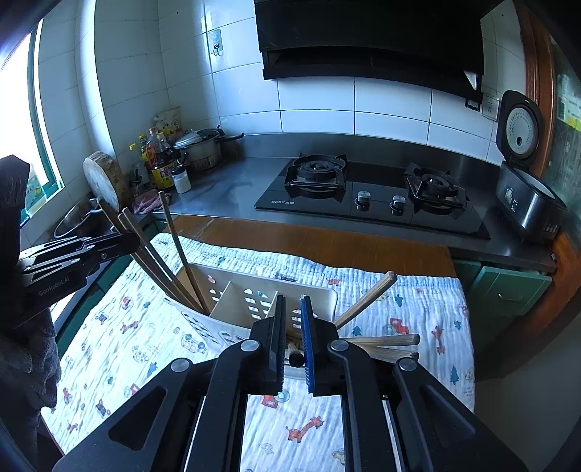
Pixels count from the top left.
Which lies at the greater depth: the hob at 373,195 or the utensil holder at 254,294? The hob.
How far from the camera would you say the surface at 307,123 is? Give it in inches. 34.4 in.
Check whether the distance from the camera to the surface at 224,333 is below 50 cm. Yes.
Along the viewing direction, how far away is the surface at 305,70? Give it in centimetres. 66.3 cm.
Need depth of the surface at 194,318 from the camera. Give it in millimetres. 234 mm.
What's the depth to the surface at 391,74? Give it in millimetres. 578 mm.
